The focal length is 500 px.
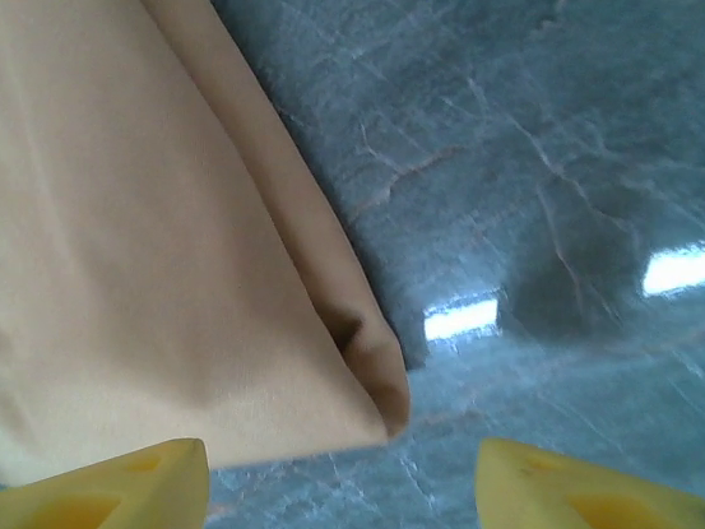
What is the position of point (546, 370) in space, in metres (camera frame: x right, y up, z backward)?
(0.042, -0.023, -0.108)

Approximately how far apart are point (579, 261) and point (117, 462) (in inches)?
3.44

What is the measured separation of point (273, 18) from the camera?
88 mm

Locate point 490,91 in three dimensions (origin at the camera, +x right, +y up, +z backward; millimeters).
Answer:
(23, 29, -83)

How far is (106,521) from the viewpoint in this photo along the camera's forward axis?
61 mm

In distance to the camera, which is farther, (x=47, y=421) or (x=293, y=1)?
(x=47, y=421)

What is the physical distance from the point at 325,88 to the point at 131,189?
4.3 centimetres

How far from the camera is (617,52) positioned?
0.248 ft

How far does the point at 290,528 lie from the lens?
0.175 m

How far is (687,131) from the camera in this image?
0.078m

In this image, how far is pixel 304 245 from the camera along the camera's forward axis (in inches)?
4.09

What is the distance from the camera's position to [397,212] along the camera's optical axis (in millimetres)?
100

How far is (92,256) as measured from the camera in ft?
0.349

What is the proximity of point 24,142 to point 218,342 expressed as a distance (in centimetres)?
5.9

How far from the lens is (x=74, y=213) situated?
0.103m

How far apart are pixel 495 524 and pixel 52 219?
10.7 cm

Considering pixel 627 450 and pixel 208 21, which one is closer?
pixel 208 21

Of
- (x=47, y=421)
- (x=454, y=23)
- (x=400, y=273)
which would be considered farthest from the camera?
(x=47, y=421)

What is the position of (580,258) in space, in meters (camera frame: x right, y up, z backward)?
(0.042, 0.001, -0.093)

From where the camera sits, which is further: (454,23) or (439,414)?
(439,414)

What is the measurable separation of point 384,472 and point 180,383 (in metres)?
0.066

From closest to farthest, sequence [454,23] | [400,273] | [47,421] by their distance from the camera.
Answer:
[454,23] → [400,273] → [47,421]

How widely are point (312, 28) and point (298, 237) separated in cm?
3.9
